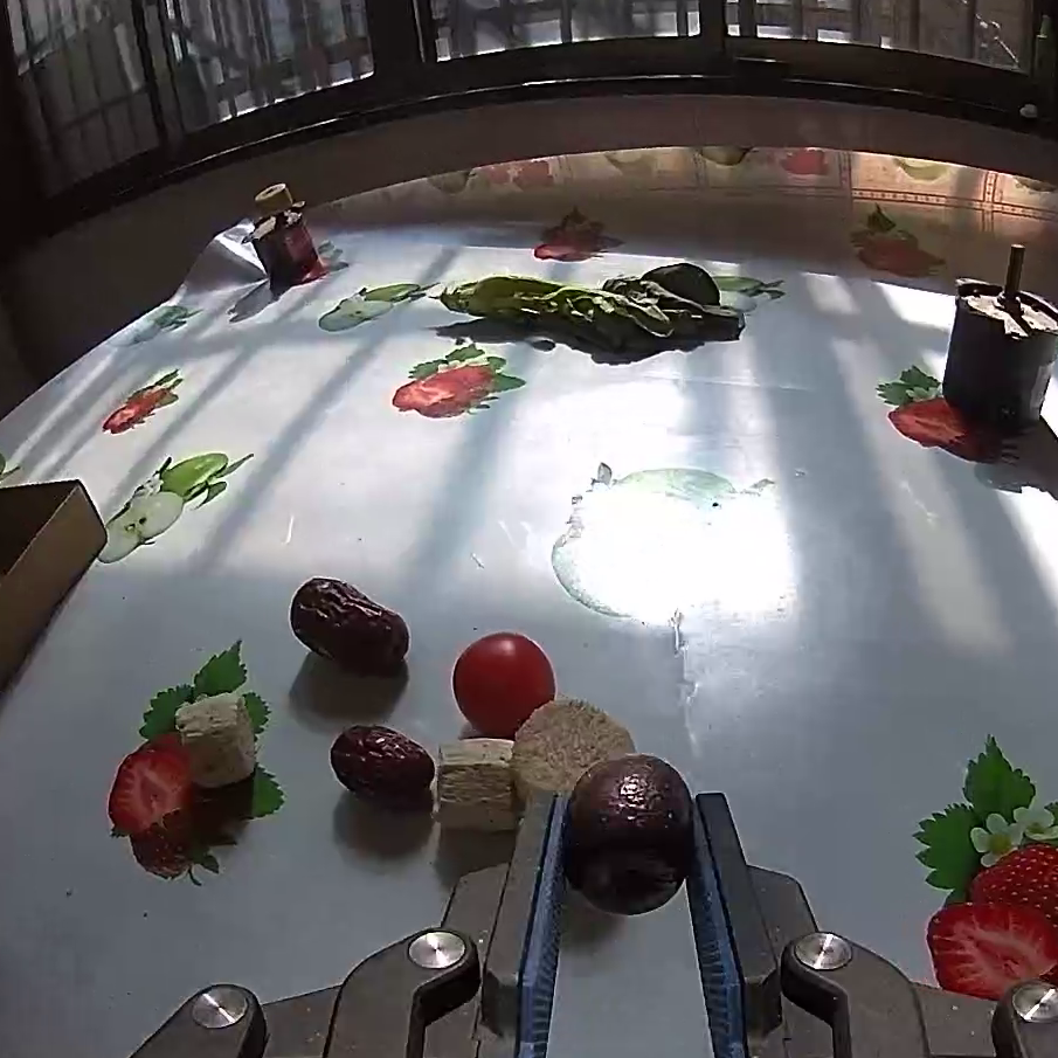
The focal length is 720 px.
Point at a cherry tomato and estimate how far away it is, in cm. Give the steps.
Position in the image: (503, 682)
Edge pixels: (463, 716), (539, 646)
Size in pixels = √((539 − 463)² + (716 − 646)²) = 103 px
True size ≈ 3.0 cm
Depth = focal length × true size ÷ size in pixels = 720 × 3.0 ÷ 103 = 21.0 cm
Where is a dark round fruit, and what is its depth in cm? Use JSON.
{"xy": [629, 832], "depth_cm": 10.4}
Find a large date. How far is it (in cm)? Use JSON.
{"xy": [348, 623], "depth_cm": 22.1}
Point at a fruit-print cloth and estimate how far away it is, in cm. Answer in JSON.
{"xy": [863, 567], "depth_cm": 25.3}
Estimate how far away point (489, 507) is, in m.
0.292
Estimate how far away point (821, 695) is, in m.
0.215
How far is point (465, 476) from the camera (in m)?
0.309
